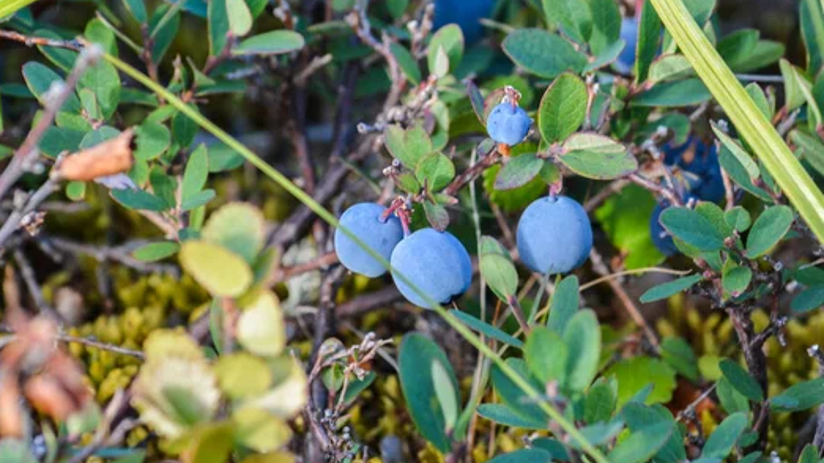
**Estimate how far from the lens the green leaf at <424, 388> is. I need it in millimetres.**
Approximately 147 millimeters

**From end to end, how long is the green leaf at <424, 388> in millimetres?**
Approximately 12 millimeters

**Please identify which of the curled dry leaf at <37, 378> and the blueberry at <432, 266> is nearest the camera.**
The curled dry leaf

